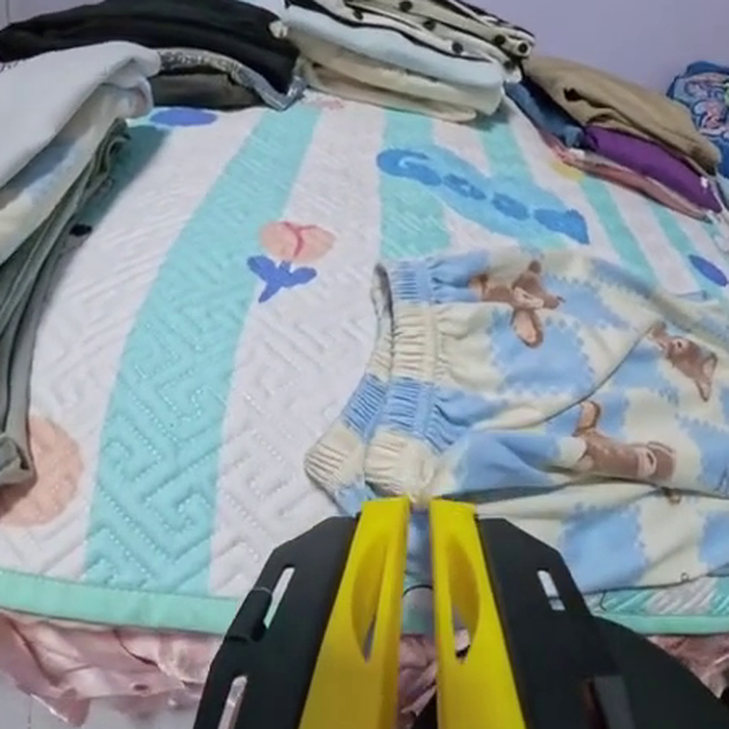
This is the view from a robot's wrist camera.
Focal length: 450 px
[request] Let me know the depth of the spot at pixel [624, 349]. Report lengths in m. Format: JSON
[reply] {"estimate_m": 0.429}
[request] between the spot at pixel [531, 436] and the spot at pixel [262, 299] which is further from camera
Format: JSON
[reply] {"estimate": "spot at pixel [262, 299]"}
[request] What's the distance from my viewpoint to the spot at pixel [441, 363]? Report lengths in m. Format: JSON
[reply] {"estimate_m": 0.351}
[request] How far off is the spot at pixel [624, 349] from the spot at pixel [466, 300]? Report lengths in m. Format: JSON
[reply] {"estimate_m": 0.185}
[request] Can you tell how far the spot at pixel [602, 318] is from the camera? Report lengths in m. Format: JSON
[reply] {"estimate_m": 0.452}
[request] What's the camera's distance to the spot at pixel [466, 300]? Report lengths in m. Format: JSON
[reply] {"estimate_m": 0.393}
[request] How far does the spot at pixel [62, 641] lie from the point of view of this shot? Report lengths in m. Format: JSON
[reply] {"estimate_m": 0.285}
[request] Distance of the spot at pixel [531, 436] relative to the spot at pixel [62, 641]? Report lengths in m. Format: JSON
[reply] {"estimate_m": 0.417}
